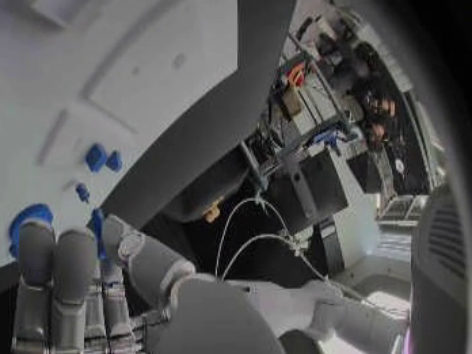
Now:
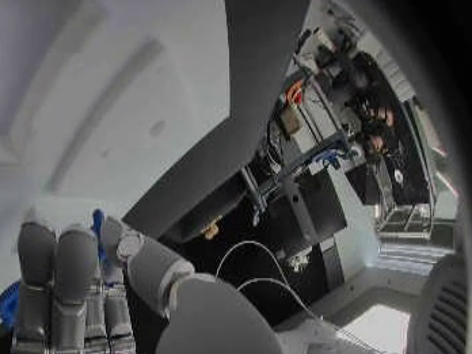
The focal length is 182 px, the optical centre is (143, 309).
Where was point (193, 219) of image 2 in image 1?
[194, 194]
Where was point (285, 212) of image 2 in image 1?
[287, 190]
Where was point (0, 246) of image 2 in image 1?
[29, 142]
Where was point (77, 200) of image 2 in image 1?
[105, 117]
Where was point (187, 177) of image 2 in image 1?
[197, 131]
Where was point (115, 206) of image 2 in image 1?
[133, 143]
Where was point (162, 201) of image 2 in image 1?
[172, 155]
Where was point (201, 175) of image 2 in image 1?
[209, 135]
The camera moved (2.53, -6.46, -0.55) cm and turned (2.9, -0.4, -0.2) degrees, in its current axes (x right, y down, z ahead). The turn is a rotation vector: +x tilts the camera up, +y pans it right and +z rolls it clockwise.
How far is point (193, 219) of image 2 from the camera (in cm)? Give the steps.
In image 1: (194, 194)
Lens distortion: too large to triangulate
Estimated depth ≈ 136.5 cm
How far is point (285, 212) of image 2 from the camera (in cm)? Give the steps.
In image 1: (287, 190)
Lens distortion: too large to triangulate
Estimated depth ≈ 81.3 cm
